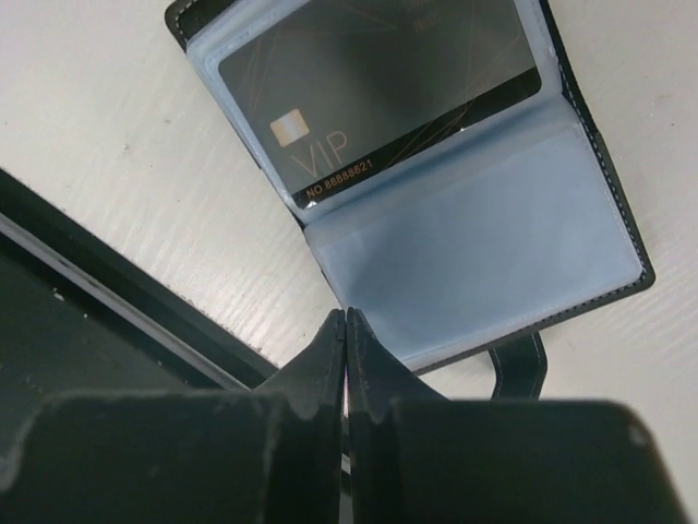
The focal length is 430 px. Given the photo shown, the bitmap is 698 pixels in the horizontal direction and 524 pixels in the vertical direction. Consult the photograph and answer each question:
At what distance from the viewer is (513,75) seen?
0.402ft

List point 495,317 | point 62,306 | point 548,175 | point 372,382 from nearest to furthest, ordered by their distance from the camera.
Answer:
point 372,382 < point 548,175 < point 495,317 < point 62,306

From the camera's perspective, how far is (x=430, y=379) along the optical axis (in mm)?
187

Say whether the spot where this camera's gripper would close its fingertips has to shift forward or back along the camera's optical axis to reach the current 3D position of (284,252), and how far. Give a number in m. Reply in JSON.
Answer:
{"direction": "forward", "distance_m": 0.022}

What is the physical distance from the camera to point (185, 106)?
0.153 meters

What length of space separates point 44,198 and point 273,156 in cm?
10.9

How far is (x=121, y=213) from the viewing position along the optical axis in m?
0.175

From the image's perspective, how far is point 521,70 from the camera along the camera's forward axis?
0.122m

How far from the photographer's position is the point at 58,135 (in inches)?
6.48

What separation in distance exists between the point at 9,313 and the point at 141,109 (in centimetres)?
12.7

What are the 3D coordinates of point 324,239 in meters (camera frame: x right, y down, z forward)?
(-0.009, -0.010, 0.149)

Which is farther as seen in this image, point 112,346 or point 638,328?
point 112,346

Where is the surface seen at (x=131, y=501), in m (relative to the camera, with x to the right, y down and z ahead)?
(-0.015, 0.016, 0.029)

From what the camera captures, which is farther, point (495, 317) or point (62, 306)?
point (62, 306)

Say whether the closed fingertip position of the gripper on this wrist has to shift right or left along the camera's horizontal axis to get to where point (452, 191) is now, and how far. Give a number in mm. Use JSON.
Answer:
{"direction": "right", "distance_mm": 34}

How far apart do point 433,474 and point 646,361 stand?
0.179 metres

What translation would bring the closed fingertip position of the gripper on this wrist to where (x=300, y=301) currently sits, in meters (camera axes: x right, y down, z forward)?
(-0.020, -0.003, 0.031)

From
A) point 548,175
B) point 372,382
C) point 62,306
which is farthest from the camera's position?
point 62,306

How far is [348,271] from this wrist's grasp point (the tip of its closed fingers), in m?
0.016

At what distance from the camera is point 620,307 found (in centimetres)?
16.0

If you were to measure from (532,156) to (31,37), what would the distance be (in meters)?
0.178

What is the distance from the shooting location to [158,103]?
0.153 metres

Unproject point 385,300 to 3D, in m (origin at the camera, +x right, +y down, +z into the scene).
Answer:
(0.013, 0.012, 0.154)

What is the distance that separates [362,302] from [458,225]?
0.143 feet

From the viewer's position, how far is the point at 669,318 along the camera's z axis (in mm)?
159

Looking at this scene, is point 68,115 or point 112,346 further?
point 112,346

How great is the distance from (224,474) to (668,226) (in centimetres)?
16.8
